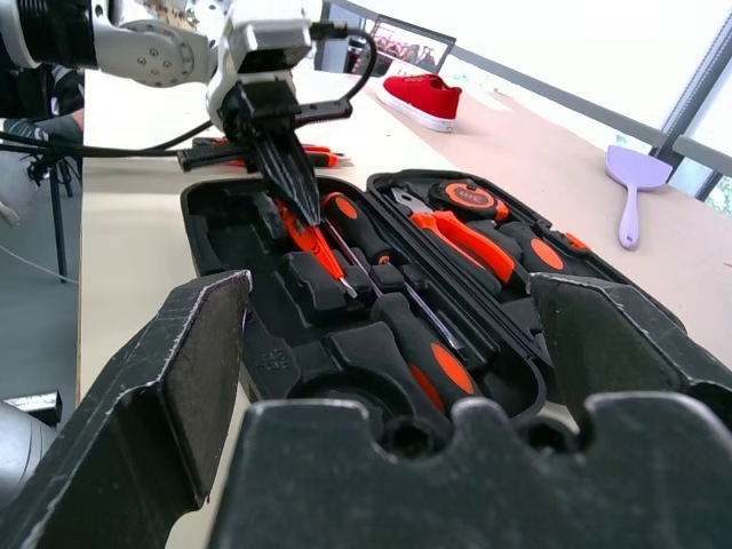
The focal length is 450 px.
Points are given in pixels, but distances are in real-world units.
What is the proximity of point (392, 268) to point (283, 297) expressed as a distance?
7.3 cm

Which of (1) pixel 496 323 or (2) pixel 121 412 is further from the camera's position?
(1) pixel 496 323

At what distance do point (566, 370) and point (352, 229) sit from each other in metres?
0.247

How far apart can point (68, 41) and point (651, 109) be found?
842 mm

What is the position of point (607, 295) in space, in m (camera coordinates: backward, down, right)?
(-0.074, 0.004, 0.041)

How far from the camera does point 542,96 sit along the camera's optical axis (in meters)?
0.902

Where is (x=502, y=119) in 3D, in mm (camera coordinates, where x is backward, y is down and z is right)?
(-833, -280, 261)

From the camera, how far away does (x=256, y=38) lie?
0.253m

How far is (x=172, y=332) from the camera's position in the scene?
6.6 centimetres

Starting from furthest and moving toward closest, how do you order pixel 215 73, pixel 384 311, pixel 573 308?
pixel 215 73 > pixel 384 311 > pixel 573 308

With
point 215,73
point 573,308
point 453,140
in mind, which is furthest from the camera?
point 453,140

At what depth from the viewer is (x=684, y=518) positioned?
0.041 meters

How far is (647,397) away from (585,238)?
455 mm

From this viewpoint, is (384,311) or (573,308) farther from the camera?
(384,311)

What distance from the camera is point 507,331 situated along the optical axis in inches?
10.07

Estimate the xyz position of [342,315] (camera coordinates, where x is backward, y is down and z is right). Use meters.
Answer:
(-0.263, 0.025, -0.011)

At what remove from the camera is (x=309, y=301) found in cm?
26.3

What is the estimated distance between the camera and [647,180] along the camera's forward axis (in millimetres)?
639

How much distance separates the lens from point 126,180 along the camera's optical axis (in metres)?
0.370

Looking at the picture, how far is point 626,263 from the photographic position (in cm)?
43.5

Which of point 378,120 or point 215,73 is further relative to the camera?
point 378,120

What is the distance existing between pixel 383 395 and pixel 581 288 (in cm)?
15.1

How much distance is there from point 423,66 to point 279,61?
85.4cm
